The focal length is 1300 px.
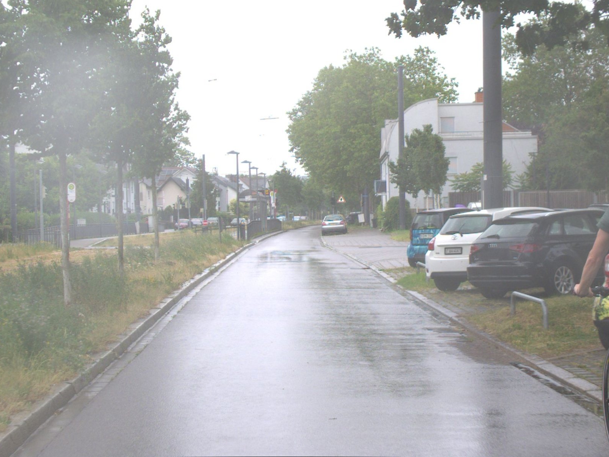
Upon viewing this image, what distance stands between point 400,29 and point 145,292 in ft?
19.3

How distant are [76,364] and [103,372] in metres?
0.25

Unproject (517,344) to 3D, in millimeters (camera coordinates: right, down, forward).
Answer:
(2480, 1331, 15213)

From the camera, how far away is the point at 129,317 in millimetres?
17180

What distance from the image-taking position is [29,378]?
9870mm

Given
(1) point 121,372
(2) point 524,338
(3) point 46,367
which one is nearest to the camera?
(3) point 46,367

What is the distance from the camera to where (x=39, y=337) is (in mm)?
11540

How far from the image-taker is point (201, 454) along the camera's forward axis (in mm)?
8098

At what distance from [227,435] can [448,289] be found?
55.9ft

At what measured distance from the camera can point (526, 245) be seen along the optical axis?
21.2m

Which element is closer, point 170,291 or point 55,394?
point 55,394

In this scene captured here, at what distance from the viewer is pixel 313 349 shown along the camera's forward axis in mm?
15156

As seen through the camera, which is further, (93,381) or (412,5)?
(412,5)

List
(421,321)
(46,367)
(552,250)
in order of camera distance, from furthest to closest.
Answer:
1. (552,250)
2. (421,321)
3. (46,367)

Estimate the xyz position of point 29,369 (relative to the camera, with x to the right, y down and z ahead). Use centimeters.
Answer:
(-223, 113, 1052)

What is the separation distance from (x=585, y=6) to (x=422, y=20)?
16.6 feet

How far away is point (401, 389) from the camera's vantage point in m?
11.3

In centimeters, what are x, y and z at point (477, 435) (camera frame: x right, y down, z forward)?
(118, 140, 890)

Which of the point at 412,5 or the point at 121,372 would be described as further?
the point at 412,5

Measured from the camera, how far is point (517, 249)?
2113 centimetres

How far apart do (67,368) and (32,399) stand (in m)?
1.84

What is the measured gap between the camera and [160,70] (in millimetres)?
23650

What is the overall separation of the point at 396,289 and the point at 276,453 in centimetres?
1848
